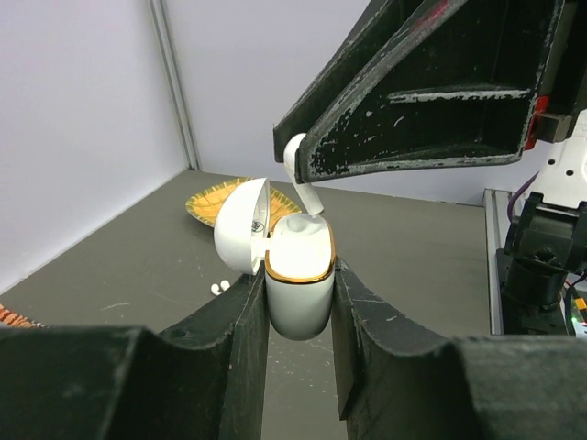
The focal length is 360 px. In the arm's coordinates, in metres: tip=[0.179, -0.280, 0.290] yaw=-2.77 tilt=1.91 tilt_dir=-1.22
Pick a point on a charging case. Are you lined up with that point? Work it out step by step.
Charging case: pixel (296, 251)
Going straight down, the gripper lands at: (300, 266)
Offset right in the image ≈ 0.001 m
Offset up in the image ≈ -0.024 m, after correcting for the viewing angle (in raw pixels, the point is above the landing spot)
Image right, in the arm's axes = (cos(yaw), sin(yaw)) = (cos(-2.77), sin(-2.77)) = (-0.932, -0.363)
Image up, in the arm's axes = (-sin(yaw), cos(yaw)) = (0.363, -0.932)
Move = offset right * image right + offset up * image up = 0.001 * (-0.932, -0.363) + (-0.024) * (0.363, -0.932) = (-0.010, 0.022) m
Goal = tip + move = (0.179, -0.280) + (-0.010, 0.022) = (0.169, -0.258) m
Length of the move = sqrt((-0.010)^2 + 0.022^2) = 0.024 m
Lined up (within 0.02 m)? 0.024 >= 0.02, so no
